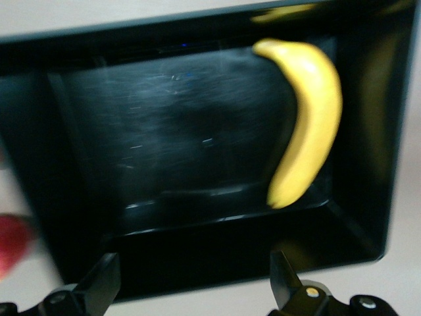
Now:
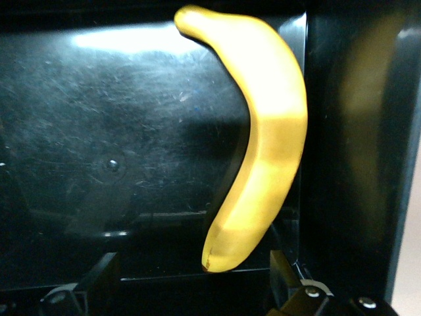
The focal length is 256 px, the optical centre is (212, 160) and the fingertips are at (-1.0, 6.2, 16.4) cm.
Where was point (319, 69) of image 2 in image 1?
[346, 72]
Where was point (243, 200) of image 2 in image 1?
[300, 157]
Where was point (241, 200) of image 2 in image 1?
[300, 156]
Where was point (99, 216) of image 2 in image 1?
[198, 178]
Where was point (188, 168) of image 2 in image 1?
[259, 140]
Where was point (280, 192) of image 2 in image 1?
[325, 150]
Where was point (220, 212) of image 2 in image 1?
[278, 169]
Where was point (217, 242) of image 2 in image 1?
[284, 185]
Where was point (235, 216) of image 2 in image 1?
[296, 167]
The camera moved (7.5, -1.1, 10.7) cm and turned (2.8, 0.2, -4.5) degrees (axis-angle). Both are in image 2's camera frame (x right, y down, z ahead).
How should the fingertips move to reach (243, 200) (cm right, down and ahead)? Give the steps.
In image 1: (300, 157)
Lens distortion: small
Without the rotation = (300, 157) rotated by (-2.8, -0.2, 4.5) degrees = (299, 176)
Shift in x = 299 − 243 = 56 px
Pixels from centre = 299 − 212 = 87 px
Depth = (focal length × move right − pixels from centre × move ahead) / shift = (256 × 7.5 − 87 × 10.7) / 56 = (1920 − 930.9) / 56 = 989.1 / 56 = 17.7 cm
Right of the camera = (x − centre x) × depth / focal length = (243 − 212) × 17.7 / 256 = 2.1 cm
Down from the camera = (y − centre y) × depth / focal length = (200 − 160) × 17.7 / 256 = 2.8 cm
Offset = (right, down, depth) − fingertips = (2.1, 2.8, 17.7) − (-1.0, 6.2, 16.4) = (3.1, -3.4, 1.3) cm
Would the fingertips close on that exact spot? no
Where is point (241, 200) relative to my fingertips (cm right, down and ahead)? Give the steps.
In image 1: (300, 156)
Lens distortion: small
Without the rotation = (300, 156) rotated by (-2.8, -0.2, 4.5) degrees = (299, 175)
Shift in x = 299 − 241 = 58 px
Pixels from centre = 299 − 212 = 87 px
Depth = (focal length × move right − pixels from centre × move ahead) / shift = (256 × 7.5 − 87 × 10.7) / 58 = (1920 − 930.9) / 58 = 989.1 / 58 = 17.1 cm
Right of the camera = (x − centre x) × depth / focal length = (241 − 212) × 17.1 / 256 = 1.9 cm
Down from the camera = (y − centre y) × depth / focal length = (200 − 160) × 17.1 / 256 = 2.7 cm
Offset = (right, down, depth) − fingertips = (1.9, 2.7, 17.1) − (-1.0, 6.2, 16.4) = (2.9, -3.5, 0.7) cm
Would the fingertips close on that exact spot? no
